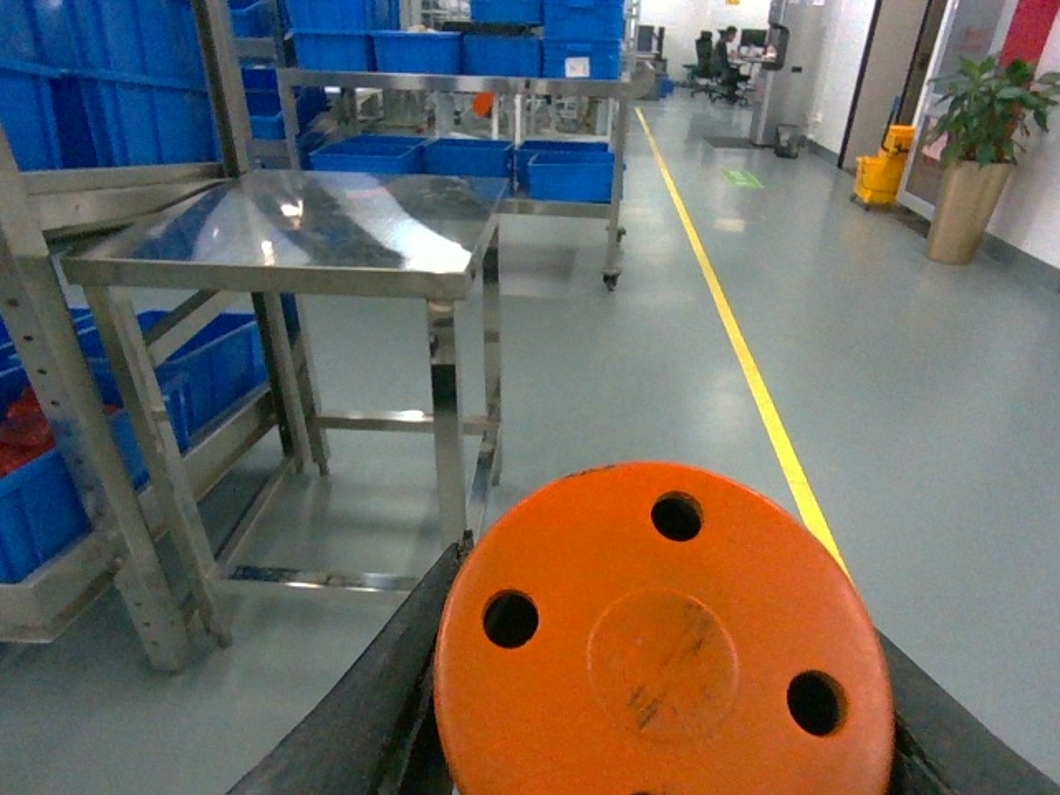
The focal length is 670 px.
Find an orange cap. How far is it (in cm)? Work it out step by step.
Position in the image: (663, 664)
Endpoints: (439, 628), (872, 628)
Span in the image = 872 − 439 = 433 px
True span ≈ 4.5 cm
Distance = focal length × true span / span in the image = 670 × 4.5 / 433 = 7.0 cm
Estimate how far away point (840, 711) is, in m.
0.064
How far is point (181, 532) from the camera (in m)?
1.139
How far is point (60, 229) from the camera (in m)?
0.902
